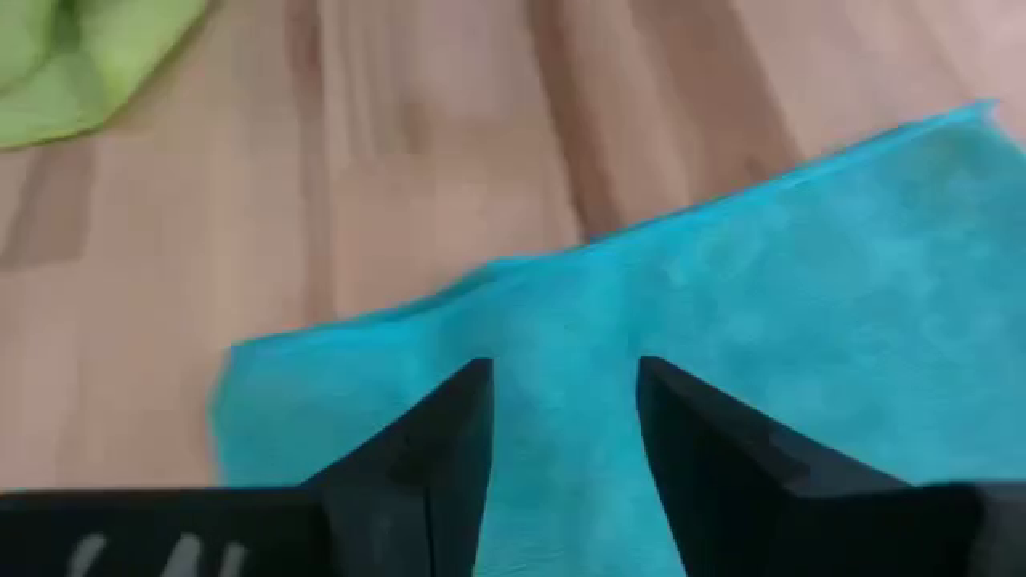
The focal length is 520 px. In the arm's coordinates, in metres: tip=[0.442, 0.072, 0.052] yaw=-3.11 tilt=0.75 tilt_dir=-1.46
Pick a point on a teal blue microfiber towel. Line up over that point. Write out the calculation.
Teal blue microfiber towel: pixel (824, 289)
Spot straight below the gripper: (566, 418)
Error right in the image ≈ 0.087 m
Error up in the image ≈ 0.041 m
Image right, in the arm's axes = (cos(yaw), sin(yaw)) = (cos(-3.11), sin(-3.11)) = (-1.000, -0.032)
Image up, in the arm's axes = (-sin(yaw), cos(yaw)) = (0.032, -1.000)
Move = error right × image right + error up × image up = 0.087 × (-1.000, -0.032) + 0.041 × (0.032, -1.000) = (-0.086, -0.044) m
Goal = tip + move = (0.442, 0.072) + (-0.086, -0.044) = (0.356, 0.028) m
Length of the move = √((-0.086)² + (-0.044)²) = 0.097 m
Already lined up (within 0.02 m)? 0.097 ≥ 0.02, so no
